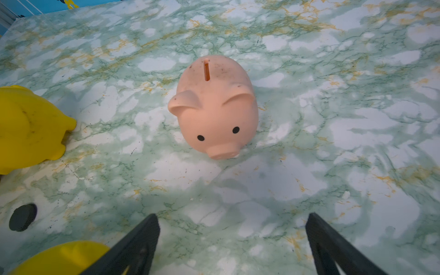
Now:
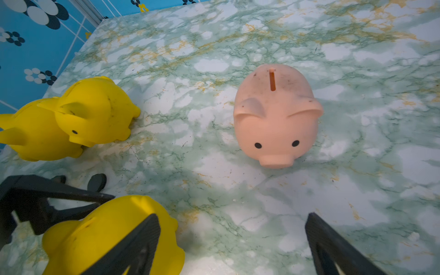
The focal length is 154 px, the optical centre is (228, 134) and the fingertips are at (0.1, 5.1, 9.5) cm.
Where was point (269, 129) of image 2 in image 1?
[207, 119]
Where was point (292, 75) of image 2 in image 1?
[225, 64]
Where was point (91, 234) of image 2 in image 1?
out of view
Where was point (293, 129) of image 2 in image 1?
[230, 116]
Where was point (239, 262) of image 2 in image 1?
[201, 260]
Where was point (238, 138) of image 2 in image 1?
[183, 134]
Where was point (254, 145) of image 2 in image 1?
[197, 138]
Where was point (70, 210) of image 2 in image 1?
out of view
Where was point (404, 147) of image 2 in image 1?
[334, 121]
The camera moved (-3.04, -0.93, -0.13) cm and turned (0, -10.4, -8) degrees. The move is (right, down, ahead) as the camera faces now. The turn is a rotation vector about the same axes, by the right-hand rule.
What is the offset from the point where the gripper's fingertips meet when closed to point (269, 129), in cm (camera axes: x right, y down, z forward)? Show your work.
Match in image 1: (207, 119)
Lens distortion: small
Corrected for the turn = (207, 119) rotated by (0, 10.4, 8) degrees = (237, 118)
Parallax in x = 237 - 269 = -32 px
Pixels from centre = 237 - 228 = 9 px
Depth = (focal length · move right - pixels from centre · move ahead) / parallax = (154 · (-3.04) - 9 · (-0.13)) / (-32) = (-468.16 - (-1.17)) / (-32) = -466.99 / (-32) = 14.6 cm
Right of the camera = (x - centre x) · depth / focal length = (269 - 228) · 14.6 / 154 = 3.9 cm
Down from the camera = (y - centre y) · depth / focal length = (129 - 134) · 14.6 / 154 = -0.5 cm
Offset = (right, down, depth) - fingertips = (3.9, -0.5, 14.6) - (0.1, 5.1, 9.5) = (3.8, -5.6, 5.1) cm
If I closed now, would that point be between the fingertips? no
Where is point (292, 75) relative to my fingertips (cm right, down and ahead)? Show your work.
Match in image 1: (225, 64)
Lens distortion: small
Corrected for the turn = (225, 64) rotated by (0, 10.4, 8) degrees = (263, 65)
Parallax in x = 263 - 292 = -29 px
Pixels from centre = 263 - 228 = 35 px
Depth = (focal length · move right - pixels from centre · move ahead) / parallax = (154 · (-3.04) - 35 · (-0.13)) / (-29) = (-468.16 - (-4.55)) / (-29) = -463.61 / (-29) = 16.0 cm
Right of the camera ≈ 6.6 cm
Down from the camera ≈ -5.7 cm
Offset = (right, down, depth) - fingertips = (6.6, -5.7, 16.0) - (0.1, 5.1, 9.5) = (6.5, -10.8, 6.5) cm
If I closed now, would that point be between the fingertips? no
